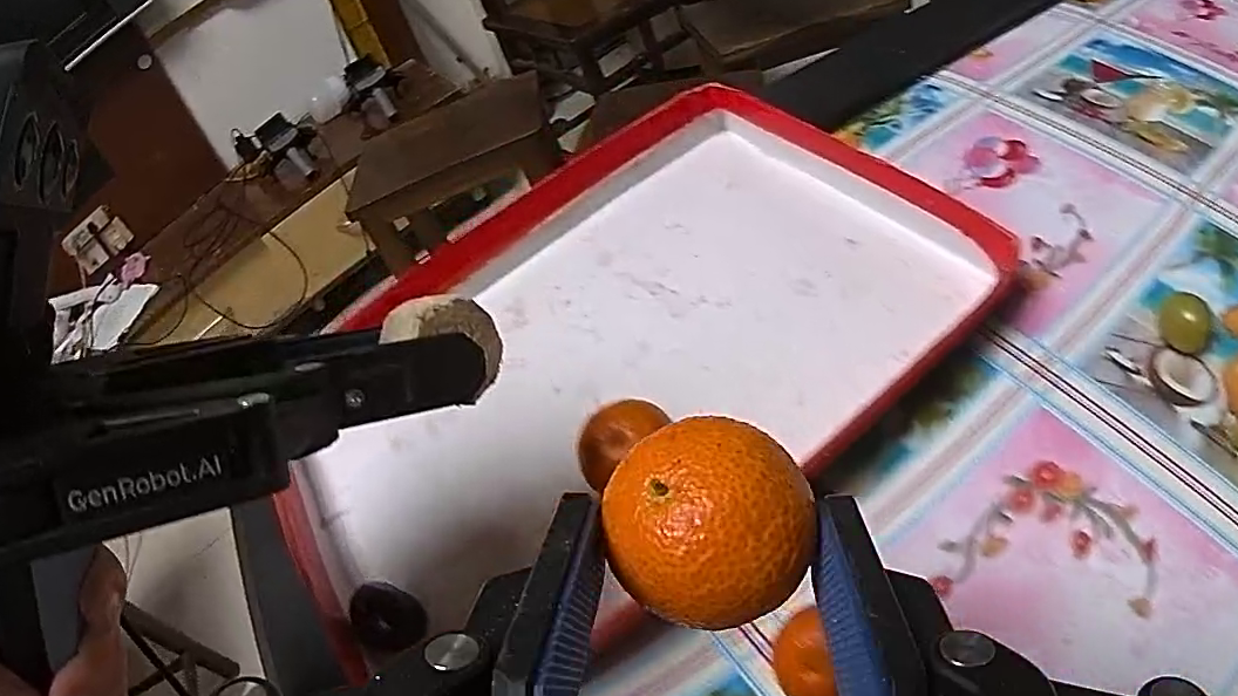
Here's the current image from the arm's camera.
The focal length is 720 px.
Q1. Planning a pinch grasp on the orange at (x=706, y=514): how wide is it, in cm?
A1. 3.3 centimetres

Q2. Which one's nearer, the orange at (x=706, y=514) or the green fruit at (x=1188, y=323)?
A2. The orange

